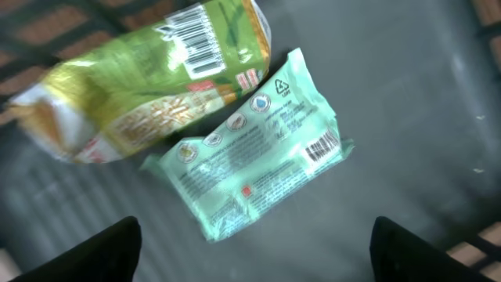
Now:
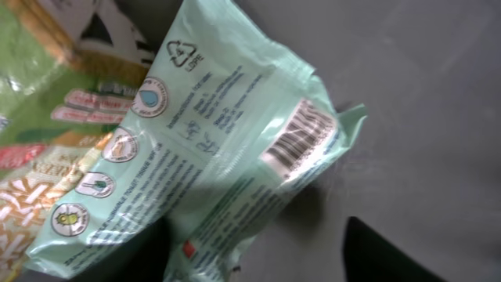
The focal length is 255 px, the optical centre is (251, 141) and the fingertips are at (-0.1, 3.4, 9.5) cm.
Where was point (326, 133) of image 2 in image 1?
[335, 148]
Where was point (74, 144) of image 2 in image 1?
[220, 91]
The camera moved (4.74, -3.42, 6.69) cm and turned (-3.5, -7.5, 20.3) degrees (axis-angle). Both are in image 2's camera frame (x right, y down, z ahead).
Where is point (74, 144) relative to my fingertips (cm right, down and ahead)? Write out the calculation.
Same point in image 1: (220, 91)
Lens distortion: small
Without the rotation = (220, 91) rotated by (3.5, 7.5, -20.3) degrees = (235, 84)
Shift in x = 235 - 74 = 161 px
Pixels from centre = 235 - 251 = -16 px
Depth = (focal length * move right - pixels from centre * move ahead) / shift = (255 * 4.74 - (-16) * 6.69) / 161 = (1208.7 - (-107.04)) / 161 = 1315.74 / 161 = 8.2 cm
Right of the camera = (x - centre x) * depth / focal length = (74 - 251) * 8.2 / 255 = -5.7 cm
Down from the camera = (y - centre y) * depth / focal length = (144 - 141) * 8.2 / 255 = 0.1 cm
Offset = (right, down, depth) - fingertips = (-5.7, 0.1, 8.2) - (-0.1, 3.4, 9.5) = (-5.6, -3.3, -1.3) cm
Would closing now pinch that exact spot? no
